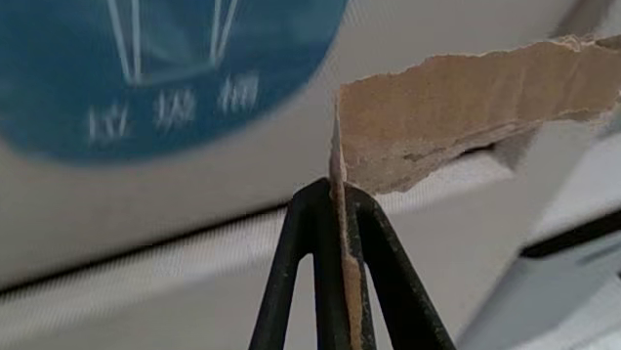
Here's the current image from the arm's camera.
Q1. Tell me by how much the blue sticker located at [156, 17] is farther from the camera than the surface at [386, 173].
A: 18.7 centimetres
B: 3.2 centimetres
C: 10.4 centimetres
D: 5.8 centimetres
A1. B

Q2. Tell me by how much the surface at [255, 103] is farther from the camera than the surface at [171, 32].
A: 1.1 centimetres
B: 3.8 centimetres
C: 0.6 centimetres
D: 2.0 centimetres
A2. B

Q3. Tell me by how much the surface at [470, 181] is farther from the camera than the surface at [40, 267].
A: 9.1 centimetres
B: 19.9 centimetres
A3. A

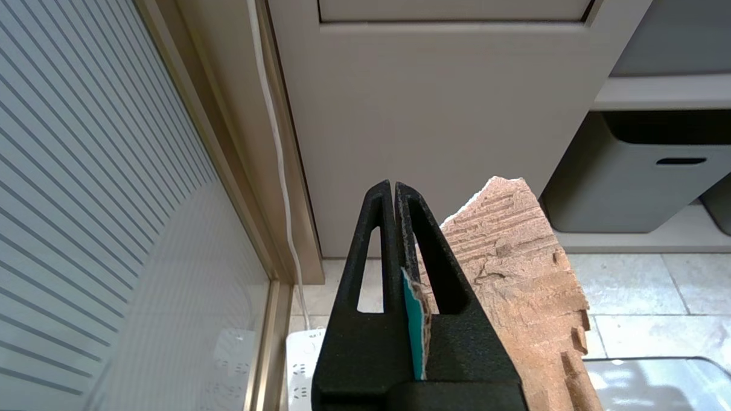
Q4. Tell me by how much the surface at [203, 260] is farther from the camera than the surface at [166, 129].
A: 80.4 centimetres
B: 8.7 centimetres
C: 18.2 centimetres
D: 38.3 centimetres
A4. B

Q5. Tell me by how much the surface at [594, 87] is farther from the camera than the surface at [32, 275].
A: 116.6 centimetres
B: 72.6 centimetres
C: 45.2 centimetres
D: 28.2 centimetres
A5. D

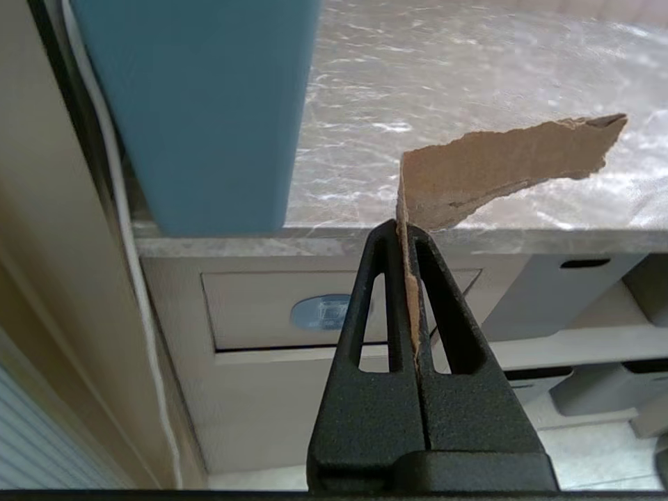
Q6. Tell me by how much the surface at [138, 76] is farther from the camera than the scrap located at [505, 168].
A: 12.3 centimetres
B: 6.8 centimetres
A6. A

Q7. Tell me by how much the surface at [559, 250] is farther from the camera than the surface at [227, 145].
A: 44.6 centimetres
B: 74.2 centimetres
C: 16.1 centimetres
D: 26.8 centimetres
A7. C

